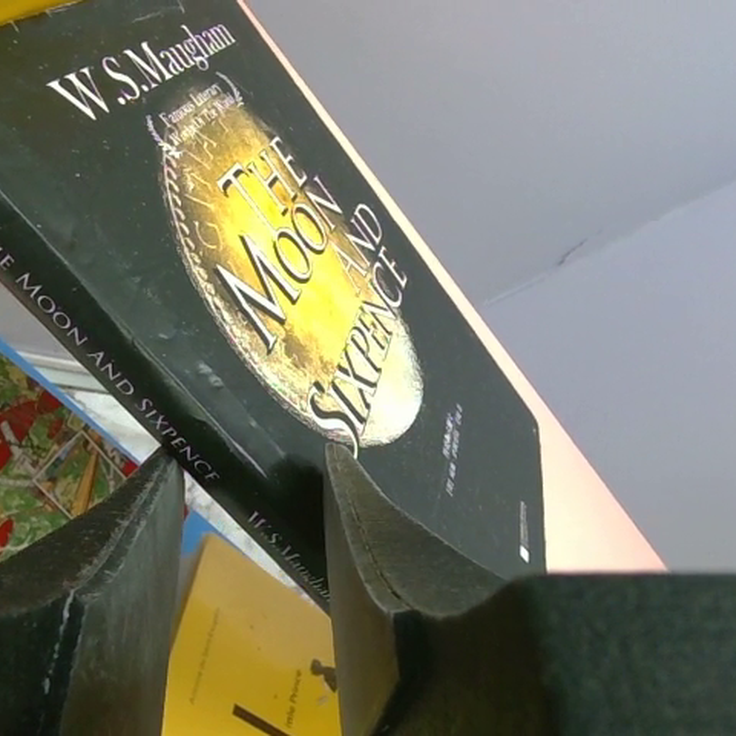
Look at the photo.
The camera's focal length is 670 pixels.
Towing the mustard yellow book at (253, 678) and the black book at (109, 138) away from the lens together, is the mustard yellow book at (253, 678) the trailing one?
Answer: No.
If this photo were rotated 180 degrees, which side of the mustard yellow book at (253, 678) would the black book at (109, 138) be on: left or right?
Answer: Right.
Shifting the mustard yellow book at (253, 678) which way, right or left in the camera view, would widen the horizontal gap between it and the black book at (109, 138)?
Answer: Right.
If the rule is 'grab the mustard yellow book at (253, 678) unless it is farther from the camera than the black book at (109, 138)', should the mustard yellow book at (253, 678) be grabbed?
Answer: No.
